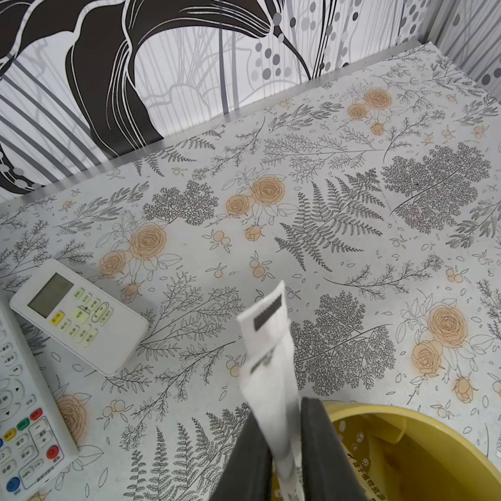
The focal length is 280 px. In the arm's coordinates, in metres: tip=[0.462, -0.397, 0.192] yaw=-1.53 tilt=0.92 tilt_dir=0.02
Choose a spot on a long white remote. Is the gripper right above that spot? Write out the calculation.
Long white remote: pixel (28, 441)
Where the gripper would land: (283, 412)
Offset right in the picture ≈ -0.199 m
Offset up in the picture ≈ -0.023 m
Picture right, in the arm's axes = (cos(yaw), sin(yaw)) = (cos(-1.53), sin(-1.53)) = (0.041, -0.999)
Picture up, in the arm's axes = (-sin(yaw), cos(yaw)) = (0.999, 0.041)
Move = offset right × picture right + offset up × picture up = -0.199 × (0.041, -0.999) + (-0.023) × (0.999, 0.041) = (-0.031, 0.198) m
Goal = tip + move = (0.462, -0.397) + (-0.031, 0.198) = (0.431, -0.199) m
Length of the move = √((-0.031)² + 0.198²) = 0.200 m
Lined up (within 0.02 m)? 0.200 ≥ 0.02, so no
